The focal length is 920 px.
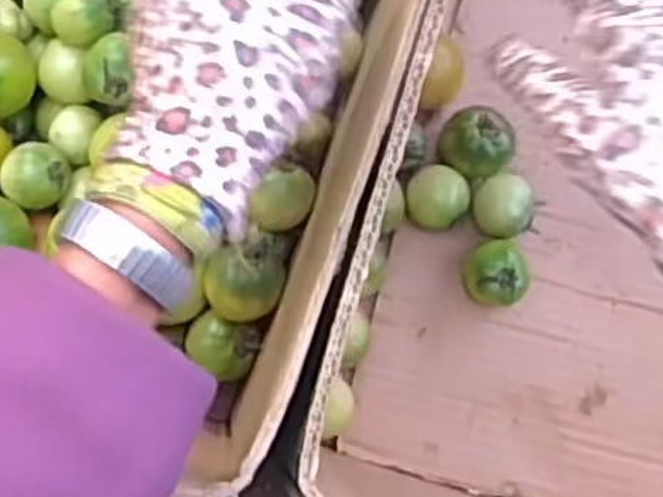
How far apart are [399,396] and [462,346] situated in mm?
47

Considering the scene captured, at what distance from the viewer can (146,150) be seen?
0.942ft

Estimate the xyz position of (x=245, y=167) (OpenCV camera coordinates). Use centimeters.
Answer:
(-2.8, -2.6, 29.3)

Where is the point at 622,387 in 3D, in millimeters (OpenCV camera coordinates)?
(164, 78, 546)

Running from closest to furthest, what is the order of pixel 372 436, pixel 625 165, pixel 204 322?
pixel 625 165 < pixel 204 322 < pixel 372 436

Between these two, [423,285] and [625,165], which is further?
[423,285]

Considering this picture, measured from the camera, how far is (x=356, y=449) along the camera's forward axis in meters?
0.52

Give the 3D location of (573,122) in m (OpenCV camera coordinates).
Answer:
(0.091, -0.048, 0.354)

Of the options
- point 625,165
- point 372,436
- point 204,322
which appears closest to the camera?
point 625,165

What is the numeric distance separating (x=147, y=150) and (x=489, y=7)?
0.33 m

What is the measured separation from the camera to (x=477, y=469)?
0.53m

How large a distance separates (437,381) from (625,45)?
243 millimetres

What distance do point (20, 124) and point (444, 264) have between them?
0.25 metres

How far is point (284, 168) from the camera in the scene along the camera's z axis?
0.44 meters

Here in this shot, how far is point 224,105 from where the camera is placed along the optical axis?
290mm

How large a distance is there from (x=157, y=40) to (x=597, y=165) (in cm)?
16.6

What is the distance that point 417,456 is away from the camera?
0.53m

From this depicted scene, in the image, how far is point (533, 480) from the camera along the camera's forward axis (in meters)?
0.54

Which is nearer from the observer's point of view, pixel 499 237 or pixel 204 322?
pixel 204 322

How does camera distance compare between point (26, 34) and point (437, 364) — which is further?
point (437, 364)

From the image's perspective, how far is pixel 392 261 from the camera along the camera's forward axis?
53.2cm

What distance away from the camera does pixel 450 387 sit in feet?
1.75
